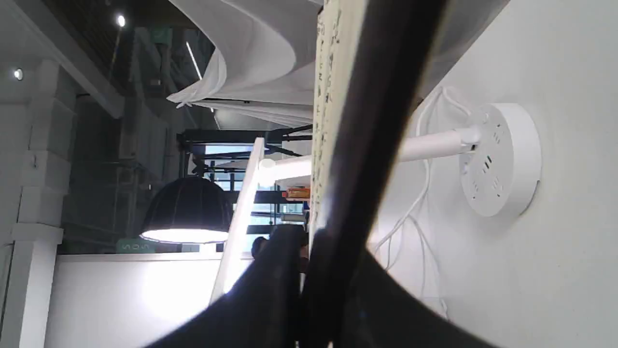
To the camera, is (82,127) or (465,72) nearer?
(465,72)

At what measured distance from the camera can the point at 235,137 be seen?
4777mm

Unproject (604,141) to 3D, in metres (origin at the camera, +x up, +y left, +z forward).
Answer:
(0.008, -0.263, 0.398)

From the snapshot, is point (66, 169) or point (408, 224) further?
point (66, 169)

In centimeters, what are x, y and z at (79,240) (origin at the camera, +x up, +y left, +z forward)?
(-94.9, 245.1, 463.4)

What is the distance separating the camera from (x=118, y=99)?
5481 millimetres

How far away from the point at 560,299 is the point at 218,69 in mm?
2182

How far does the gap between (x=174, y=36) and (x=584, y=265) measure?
6.391 metres

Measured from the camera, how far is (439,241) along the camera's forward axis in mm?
793

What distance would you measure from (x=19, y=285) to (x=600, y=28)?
4.430 meters

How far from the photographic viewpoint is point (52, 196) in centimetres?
423.1

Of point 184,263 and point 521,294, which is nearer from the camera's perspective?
point 521,294

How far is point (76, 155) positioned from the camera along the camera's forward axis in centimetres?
468.1

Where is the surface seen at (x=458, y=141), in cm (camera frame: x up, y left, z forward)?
(1.0, -19.0, 57.4)

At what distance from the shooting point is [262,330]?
6.6cm

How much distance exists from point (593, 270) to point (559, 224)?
0.061m

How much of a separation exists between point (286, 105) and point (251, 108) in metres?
0.237

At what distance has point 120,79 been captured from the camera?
554.6 centimetres

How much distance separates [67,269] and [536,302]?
466.0cm

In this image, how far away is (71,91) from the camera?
15.134 feet

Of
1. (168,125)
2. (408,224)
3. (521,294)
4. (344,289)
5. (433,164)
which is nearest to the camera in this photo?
(344,289)

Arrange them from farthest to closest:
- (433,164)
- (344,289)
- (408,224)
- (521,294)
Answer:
(408,224) → (433,164) → (521,294) → (344,289)

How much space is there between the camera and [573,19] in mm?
439
